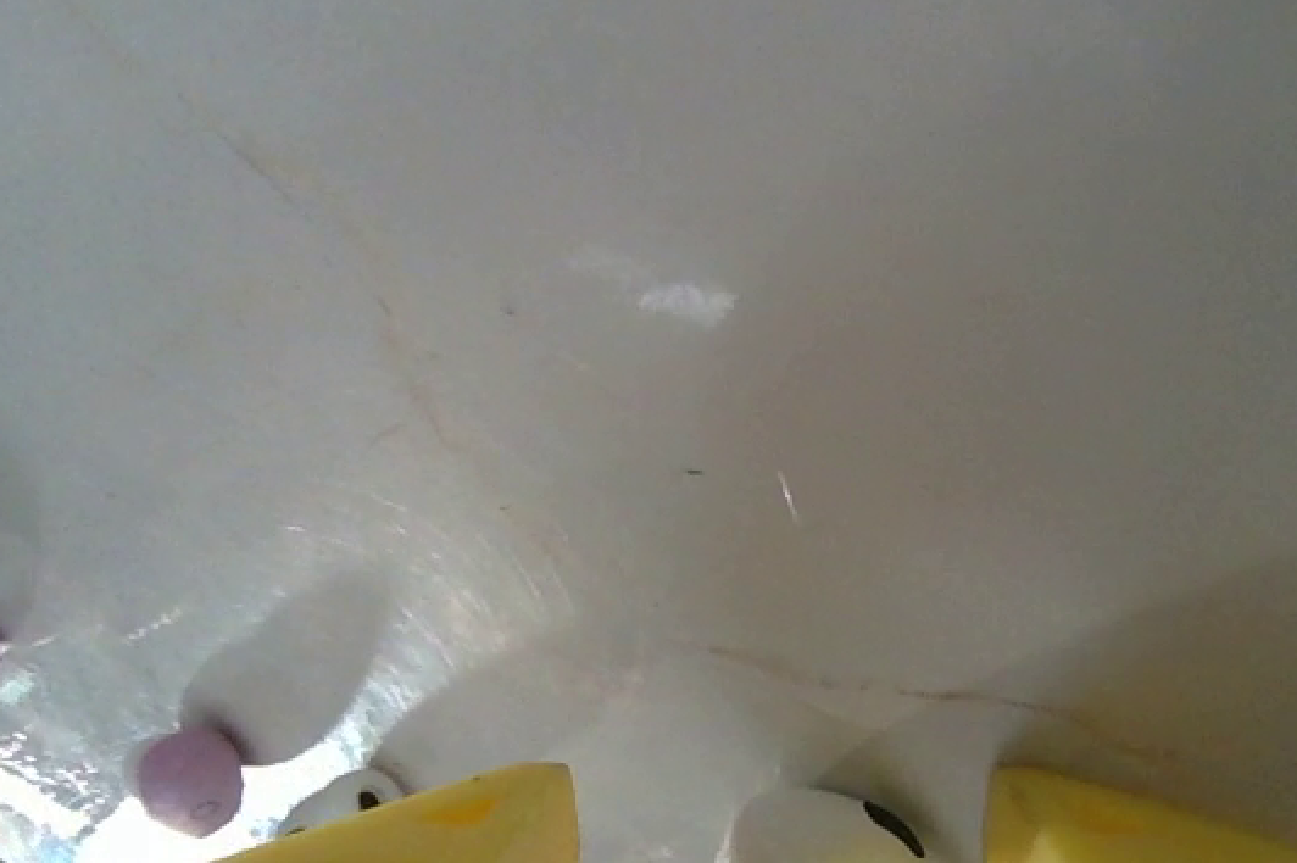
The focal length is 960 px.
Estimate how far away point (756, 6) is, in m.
0.06
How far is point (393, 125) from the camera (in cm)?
7.7
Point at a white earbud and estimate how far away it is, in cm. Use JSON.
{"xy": [822, 859], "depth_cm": 8.7}
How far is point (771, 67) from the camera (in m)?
0.06
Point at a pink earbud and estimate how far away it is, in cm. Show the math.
Location: (188, 776)
Opposite edges: (132, 781), (242, 781)
Apparent size = 242 − 132 = 110 px
Physical size ≈ 1.8 cm
Distance from the camera = focal length × physical size ÷ apparent size = 960 × 1.8 ÷ 110 = 15.7 cm
